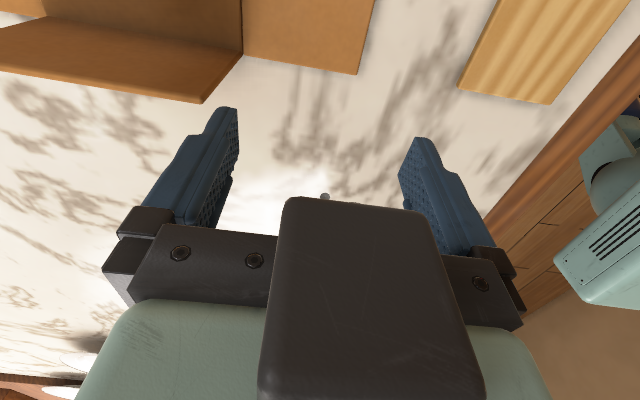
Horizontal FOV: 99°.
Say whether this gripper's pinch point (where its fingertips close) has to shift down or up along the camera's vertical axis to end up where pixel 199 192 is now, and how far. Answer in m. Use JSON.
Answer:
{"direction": "down", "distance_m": 0.029}

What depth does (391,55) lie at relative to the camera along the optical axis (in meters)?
0.211

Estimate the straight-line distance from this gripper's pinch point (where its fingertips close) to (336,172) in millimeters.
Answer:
137

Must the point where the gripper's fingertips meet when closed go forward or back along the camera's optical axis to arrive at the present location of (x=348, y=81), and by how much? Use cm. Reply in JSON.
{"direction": "forward", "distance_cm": 7.1}

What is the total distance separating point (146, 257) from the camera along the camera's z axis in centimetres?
6.5

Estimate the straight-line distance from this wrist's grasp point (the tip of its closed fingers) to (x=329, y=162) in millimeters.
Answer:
128

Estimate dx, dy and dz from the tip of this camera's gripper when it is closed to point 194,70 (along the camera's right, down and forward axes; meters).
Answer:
(-0.080, -0.048, 0.014)

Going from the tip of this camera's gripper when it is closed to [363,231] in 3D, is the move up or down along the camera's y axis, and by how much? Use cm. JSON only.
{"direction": "down", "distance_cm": 3.7}

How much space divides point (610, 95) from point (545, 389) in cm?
29.4

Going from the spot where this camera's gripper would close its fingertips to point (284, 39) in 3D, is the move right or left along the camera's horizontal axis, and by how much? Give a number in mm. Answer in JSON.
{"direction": "left", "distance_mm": 29}

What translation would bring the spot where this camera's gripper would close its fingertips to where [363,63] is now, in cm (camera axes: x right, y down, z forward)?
(3.2, -7.6, 6.1)

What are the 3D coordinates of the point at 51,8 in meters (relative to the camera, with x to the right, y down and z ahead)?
(-0.189, -0.135, 0.194)

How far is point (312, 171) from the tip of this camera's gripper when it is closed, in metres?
0.137

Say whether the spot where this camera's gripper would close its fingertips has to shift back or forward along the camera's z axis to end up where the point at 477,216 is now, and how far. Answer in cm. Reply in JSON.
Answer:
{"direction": "back", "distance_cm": 4.6}

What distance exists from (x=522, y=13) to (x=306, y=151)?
190 mm

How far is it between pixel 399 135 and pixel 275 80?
122mm

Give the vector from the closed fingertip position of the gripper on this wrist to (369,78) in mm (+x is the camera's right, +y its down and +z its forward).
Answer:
(38, -67, 68)

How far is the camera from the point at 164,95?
0.147m

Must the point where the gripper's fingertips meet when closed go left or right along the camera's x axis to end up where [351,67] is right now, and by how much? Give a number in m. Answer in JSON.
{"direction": "right", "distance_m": 0.022}

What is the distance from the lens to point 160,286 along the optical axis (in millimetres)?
61
